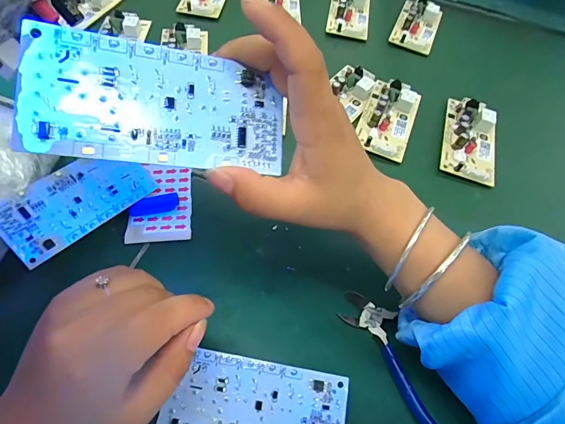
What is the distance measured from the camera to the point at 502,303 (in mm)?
192

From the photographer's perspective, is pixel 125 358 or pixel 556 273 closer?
pixel 125 358

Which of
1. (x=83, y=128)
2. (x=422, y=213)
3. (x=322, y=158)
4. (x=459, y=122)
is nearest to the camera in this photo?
(x=83, y=128)

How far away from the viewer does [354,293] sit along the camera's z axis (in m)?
0.303

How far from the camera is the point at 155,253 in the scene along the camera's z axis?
1.027ft

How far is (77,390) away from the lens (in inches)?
6.32

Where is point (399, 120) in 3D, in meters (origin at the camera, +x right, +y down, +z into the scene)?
(0.127, -0.099, 0.412)

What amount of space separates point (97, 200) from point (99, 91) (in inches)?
6.59

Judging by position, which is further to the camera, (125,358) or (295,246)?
(295,246)

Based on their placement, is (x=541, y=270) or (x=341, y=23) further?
(x=341, y=23)

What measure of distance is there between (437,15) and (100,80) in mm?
498

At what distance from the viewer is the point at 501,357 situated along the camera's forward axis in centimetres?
19.7

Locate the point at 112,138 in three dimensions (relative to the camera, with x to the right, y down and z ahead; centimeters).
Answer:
(-7.4, -3.2, 16.7)

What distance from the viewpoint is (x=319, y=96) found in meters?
0.172

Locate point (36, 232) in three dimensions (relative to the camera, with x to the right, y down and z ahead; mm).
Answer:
(-183, 15, 286)

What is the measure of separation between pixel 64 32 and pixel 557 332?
0.279 metres

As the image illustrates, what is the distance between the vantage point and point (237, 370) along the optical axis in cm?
25.1

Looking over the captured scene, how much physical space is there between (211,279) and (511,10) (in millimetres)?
710

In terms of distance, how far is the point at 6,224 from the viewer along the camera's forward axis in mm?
279

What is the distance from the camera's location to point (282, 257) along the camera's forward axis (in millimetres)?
320

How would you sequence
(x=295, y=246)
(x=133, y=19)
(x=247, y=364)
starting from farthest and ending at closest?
(x=133, y=19) > (x=295, y=246) > (x=247, y=364)

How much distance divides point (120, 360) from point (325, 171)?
0.126 meters
